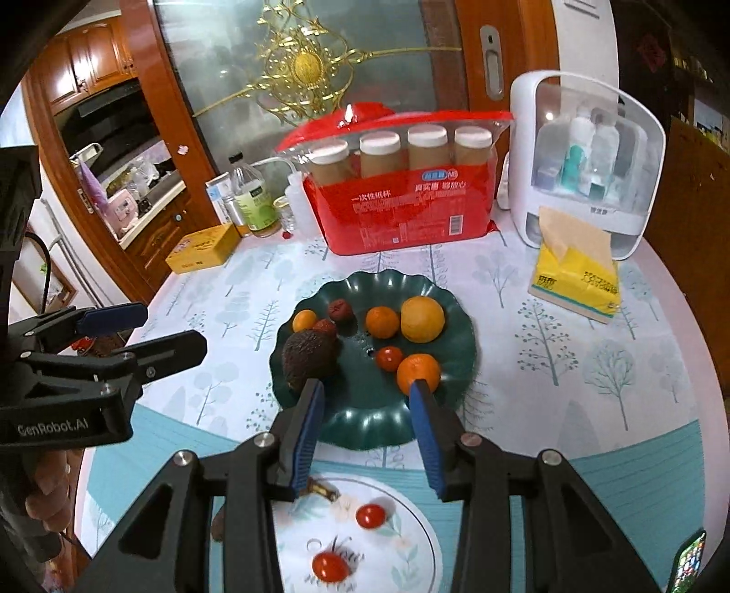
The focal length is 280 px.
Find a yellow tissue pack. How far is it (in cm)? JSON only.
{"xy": [576, 273], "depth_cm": 28.0}
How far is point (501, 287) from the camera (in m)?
0.36
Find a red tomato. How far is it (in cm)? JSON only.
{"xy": [371, 515], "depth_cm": 19.9}
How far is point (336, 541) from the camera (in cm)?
20.2
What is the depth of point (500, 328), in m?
0.32
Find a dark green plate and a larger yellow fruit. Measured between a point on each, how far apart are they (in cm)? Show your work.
Dark green plate: pixel (366, 413), depth: about 28.3 cm
Larger yellow fruit: pixel (422, 315), depth: about 30.0 cm
Gap across the image: about 12.0 cm
Depth gap = 30.0 - 28.3 = 1.7 cm
Straight-line distance = sqrt(gap across the image^2 + depth gap^2) = sqrt(12.0^2 + 1.7^2) = 12.1 cm
